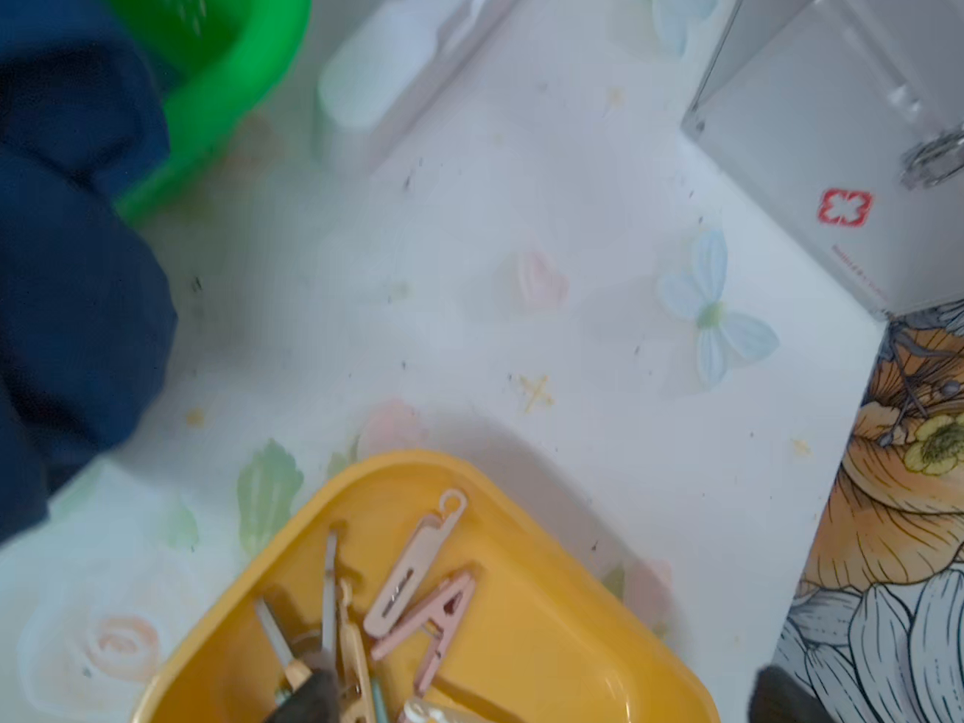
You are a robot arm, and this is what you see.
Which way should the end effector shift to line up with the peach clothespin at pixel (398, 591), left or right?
left
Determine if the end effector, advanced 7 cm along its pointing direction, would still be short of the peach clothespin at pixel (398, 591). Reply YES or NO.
YES
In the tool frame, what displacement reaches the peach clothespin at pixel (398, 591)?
left by 7.4 cm / down by 9.6 cm / forward by 11.7 cm
